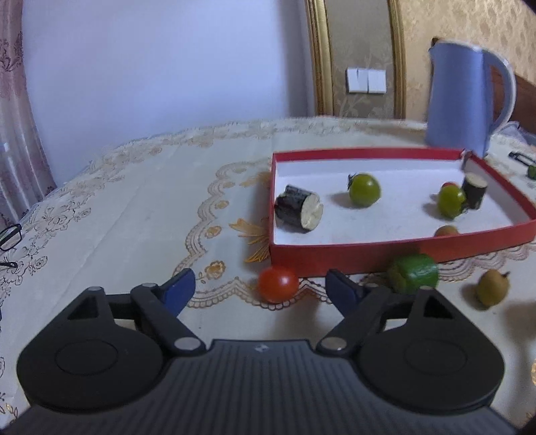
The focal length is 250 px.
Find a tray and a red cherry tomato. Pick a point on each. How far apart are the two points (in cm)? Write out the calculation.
Tray: pixel (335, 256), depth ≈ 16.7 cm
Red cherry tomato: pixel (277, 283), depth ≈ 16.0 cm
Offset in the image plane ≈ 4.4 cm
Depth offset = 16.7 − 16.0 = 0.7 cm
Straight-line distance = √(offset in the image plane² + depth offset²) = √(4.4² + 0.7²) = 4.5 cm
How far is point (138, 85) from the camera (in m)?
0.787
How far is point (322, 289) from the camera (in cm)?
17.3
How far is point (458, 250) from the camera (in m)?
0.160
